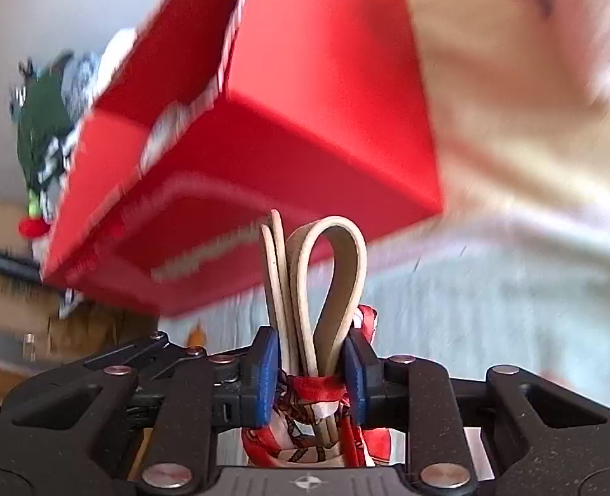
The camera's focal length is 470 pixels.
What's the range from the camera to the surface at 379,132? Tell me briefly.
Somewhere near 8.4 inches.
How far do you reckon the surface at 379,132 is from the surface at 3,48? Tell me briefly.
About 41.4 inches.
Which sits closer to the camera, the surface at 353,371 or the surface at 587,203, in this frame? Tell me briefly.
The surface at 353,371, by the look of it.
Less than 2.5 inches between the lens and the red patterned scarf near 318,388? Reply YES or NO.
NO
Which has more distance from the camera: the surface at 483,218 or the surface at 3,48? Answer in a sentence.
I'd go with the surface at 3,48.
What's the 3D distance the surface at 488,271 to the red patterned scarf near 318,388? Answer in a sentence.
It's about 4.5 inches.
